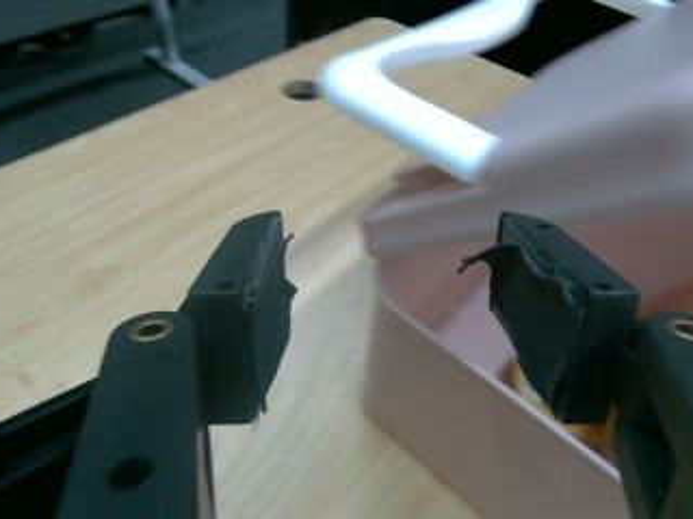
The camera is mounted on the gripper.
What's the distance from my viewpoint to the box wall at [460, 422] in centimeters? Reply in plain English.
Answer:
Approximately 22.0 cm.
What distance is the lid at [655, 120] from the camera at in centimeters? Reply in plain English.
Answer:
Somewhere near 11.5 cm.
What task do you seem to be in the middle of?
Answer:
Opening or closing a lidded box
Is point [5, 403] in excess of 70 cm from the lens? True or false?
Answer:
False.
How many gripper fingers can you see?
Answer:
There are two gripper fingers in view.
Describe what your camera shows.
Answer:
Two dark gripper fingers with frayed pads are in front of a pale pink box on a light wooden table, with its white-handled lid tilted open and something orange-yellow inside.
